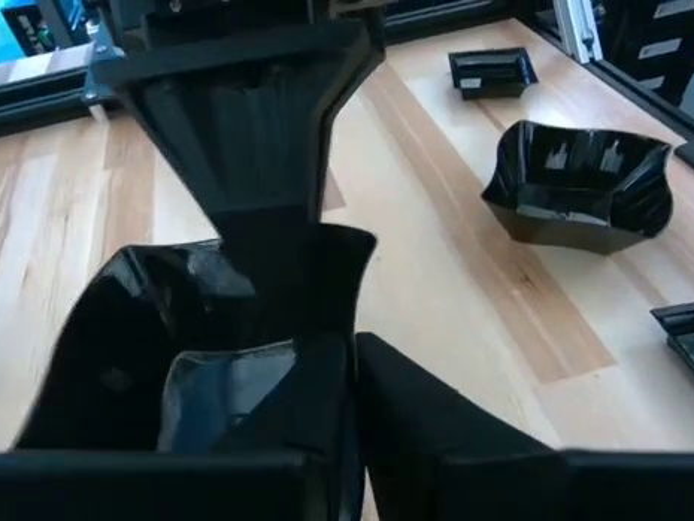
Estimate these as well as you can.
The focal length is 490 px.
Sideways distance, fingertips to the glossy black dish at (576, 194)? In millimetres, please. Probably 157 mm right.
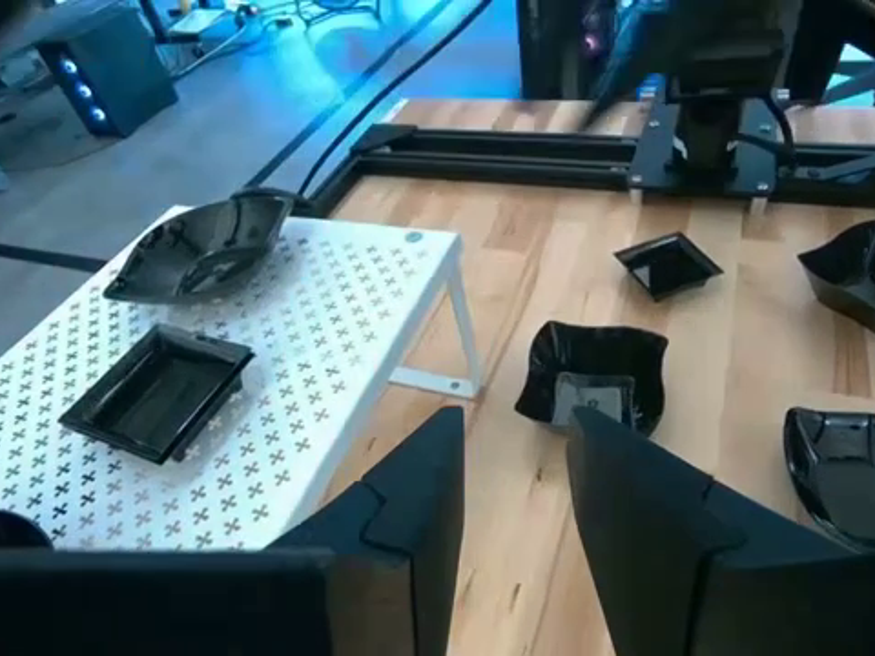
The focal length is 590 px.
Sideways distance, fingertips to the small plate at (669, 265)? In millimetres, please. Probably 154 mm right.
